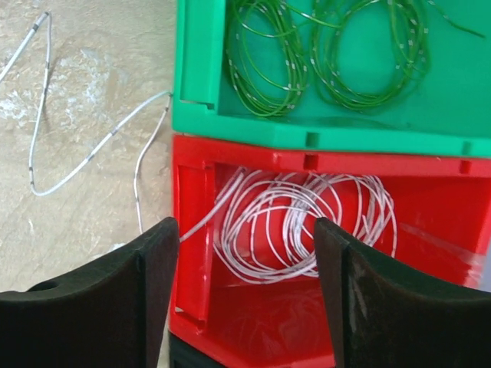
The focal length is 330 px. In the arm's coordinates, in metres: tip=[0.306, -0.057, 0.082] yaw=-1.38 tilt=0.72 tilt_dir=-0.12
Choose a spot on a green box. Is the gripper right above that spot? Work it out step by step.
Green box: pixel (459, 116)
Spot straight below the gripper: (224, 197)
Error right in the image ≈ 0.142 m
Error up in the image ≈ 0.047 m
Image right, in the arm's axes = (cos(yaw), sin(yaw)) = (cos(-1.38), sin(-1.38)) = (0.190, -0.982)
Image up, in the arm's axes = (-sin(yaw), cos(yaw)) = (0.982, 0.190)
Move = error right * image right + error up * image up = 0.142 * (0.190, -0.982) + 0.047 * (0.982, 0.190) = (0.073, -0.131) m
New position = tip + move = (0.306, -0.057) + (0.073, -0.131) = (0.379, -0.188) m
Length of the move = sqrt(0.073^2 + (-0.131)^2) = 0.150 m
Lined up (within 0.02 m)? 0.150 >= 0.02, so no
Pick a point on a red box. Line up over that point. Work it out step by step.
Red box: pixel (255, 325)
Spot straight below the gripper: (224, 197)
Error right in the image ≈ 0.015 m
Error up in the image ≈ -0.077 m
Image right, in the arm's axes = (cos(yaw), sin(yaw)) = (cos(-1.38), sin(-1.38)) = (0.190, -0.982)
Image up, in the arm's axes = (-sin(yaw), cos(yaw)) = (0.982, 0.190)
Move = error right * image right + error up * image up = 0.015 * (0.190, -0.982) + (-0.077) * (0.982, 0.190) = (-0.073, -0.029) m
New position = tip + move = (0.306, -0.057) + (-0.073, -0.029) = (0.233, -0.086) m
Length of the move = sqrt((-0.073)^2 + (-0.029)^2) = 0.079 m
Already lined up (within 0.02 m)? 0.079 >= 0.02, so no
